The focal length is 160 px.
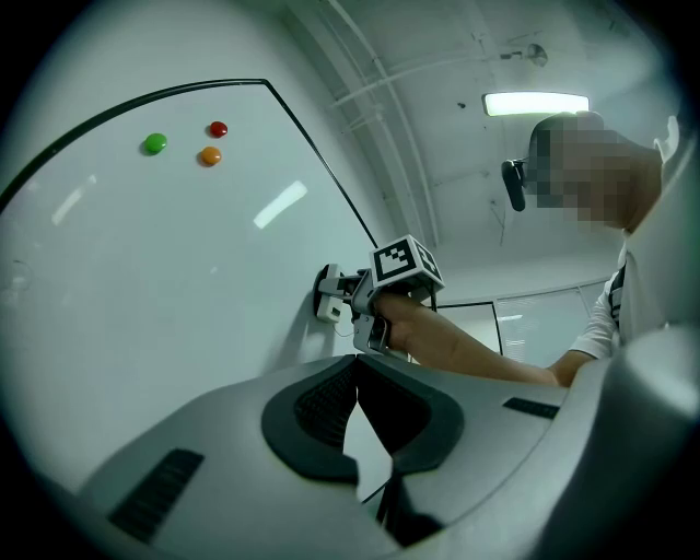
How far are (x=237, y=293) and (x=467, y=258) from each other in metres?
2.928

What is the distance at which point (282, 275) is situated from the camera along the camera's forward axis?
25.7 centimetres

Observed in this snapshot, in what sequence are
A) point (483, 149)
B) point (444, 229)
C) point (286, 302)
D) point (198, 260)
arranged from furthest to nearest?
point (444, 229)
point (483, 149)
point (286, 302)
point (198, 260)

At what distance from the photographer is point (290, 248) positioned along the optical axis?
277 mm

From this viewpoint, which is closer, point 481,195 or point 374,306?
point 374,306

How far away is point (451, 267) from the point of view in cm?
236.4

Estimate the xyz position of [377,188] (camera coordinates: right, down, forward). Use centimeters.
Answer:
(36.9, -122.8, 209.2)

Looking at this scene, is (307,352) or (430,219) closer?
(307,352)

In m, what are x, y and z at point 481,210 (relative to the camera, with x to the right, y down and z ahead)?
(2.005, -1.035, 2.042)

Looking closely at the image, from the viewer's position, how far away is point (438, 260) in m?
2.534

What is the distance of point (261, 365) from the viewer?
7.86 inches

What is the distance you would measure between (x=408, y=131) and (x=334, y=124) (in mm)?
817

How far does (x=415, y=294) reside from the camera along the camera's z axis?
23.0 cm

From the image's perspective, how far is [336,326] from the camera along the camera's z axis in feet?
1.154

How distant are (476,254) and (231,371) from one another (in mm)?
3044

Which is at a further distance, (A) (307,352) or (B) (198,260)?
(A) (307,352)

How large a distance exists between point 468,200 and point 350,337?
2697 millimetres

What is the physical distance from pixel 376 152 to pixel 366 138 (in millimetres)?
216

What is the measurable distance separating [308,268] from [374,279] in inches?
5.95

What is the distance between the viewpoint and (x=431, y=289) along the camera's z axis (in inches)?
8.12

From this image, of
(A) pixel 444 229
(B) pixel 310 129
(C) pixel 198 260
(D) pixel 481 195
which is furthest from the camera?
(A) pixel 444 229

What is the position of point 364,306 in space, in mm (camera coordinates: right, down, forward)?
(18, 37, 207)

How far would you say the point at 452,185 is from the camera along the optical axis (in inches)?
75.52
